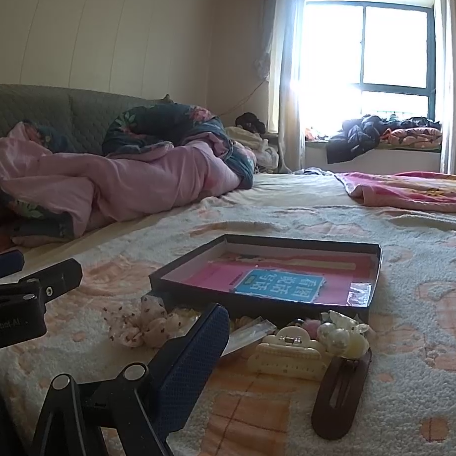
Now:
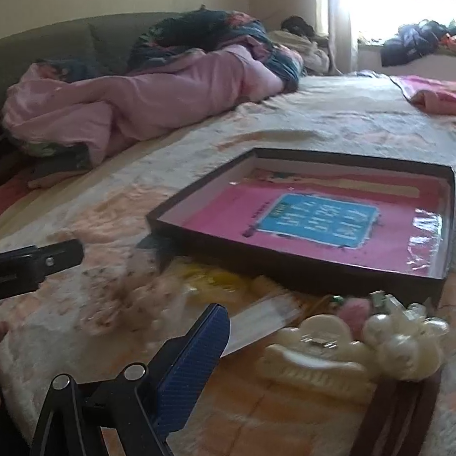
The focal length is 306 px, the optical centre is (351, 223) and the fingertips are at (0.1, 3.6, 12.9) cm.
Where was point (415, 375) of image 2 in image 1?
[349, 353]
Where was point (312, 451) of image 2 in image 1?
[290, 406]
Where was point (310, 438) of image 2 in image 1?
[288, 400]
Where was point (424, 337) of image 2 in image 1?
[354, 331]
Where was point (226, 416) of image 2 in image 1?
[229, 393]
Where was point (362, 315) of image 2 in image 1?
[316, 326]
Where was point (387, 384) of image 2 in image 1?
[334, 365]
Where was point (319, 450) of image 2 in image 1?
[294, 405]
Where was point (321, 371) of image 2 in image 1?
[292, 357]
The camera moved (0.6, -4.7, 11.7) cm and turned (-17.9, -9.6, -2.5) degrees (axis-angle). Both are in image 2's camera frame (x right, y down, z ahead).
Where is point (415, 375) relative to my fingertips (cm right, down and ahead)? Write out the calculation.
Match in image 1: (349, 353)
Lens distortion: significant, but it mostly cancels in the depth
With the camera's turn undone = (349, 353) rotated by (17.9, 9.6, 2.5) degrees = (396, 252)
Disparity in y = 252 - 375 = -123 px
Pixels from centre = 252 - 223 = 29 px
Depth = (focal length * move down - pixels from centre * move ahead) / disparity = (306 * (-4.7) - 29 * 11.7) / (-123) = (-1438.2 - 339.3) / (-123) = -1777.5 / (-123) = 14.5 cm
Right of the camera: about 3.4 cm
Down from the camera: about 8.0 cm
From the fingertips = (right, down, depth) - fingertips = (3.4, 8.0, 14.5) - (0.1, 3.6, 12.9) = (3.3, 4.4, 1.6) cm
Would the fingertips close on that exact spot? no
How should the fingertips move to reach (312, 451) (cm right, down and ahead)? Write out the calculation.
Match in image 1: (290, 406)
Lens distortion: too large to triangulate
Depth: about 12.4 cm
Right of the camera: about -2.0 cm
Down from the camera: about 11.7 cm
From the fingertips = (right, down, depth) - fingertips = (-2.0, 11.7, 12.4) - (0.1, 3.6, 12.9) = (-2.1, 8.1, -0.5) cm
Would the fingertips close on that exact spot? no
